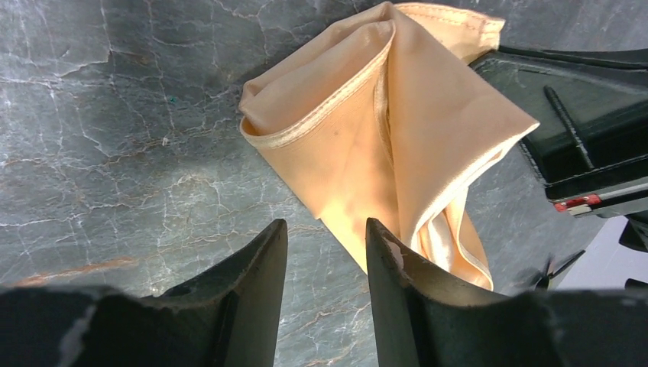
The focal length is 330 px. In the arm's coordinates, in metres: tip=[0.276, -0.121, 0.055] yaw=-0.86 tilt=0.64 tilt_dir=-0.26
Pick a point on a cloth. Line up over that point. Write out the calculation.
Cloth: pixel (377, 124)
Spot straight below the gripper: (280, 180)
Gap right in the image ≈ 0.052 m
Gap up in the image ≈ 0.029 m
Image right, in the arm's axes = (cos(yaw), sin(yaw)) = (cos(-0.86), sin(-0.86)) = (0.652, -0.758)
Image up, in the arm's axes = (-sin(yaw), cos(yaw)) = (0.758, 0.652)
Move = gap right * image right + gap up * image up = 0.052 * (0.652, -0.758) + 0.029 * (0.758, 0.652) = (0.056, -0.021) m
Target = tip + move = (0.276, -0.121) + (0.056, -0.021) = (0.332, -0.142) m
Length of the move = sqrt(0.056^2 + (-0.021)^2) = 0.060 m
Lined up before moving (within 0.02 m)? 0.060 >= 0.02, so no
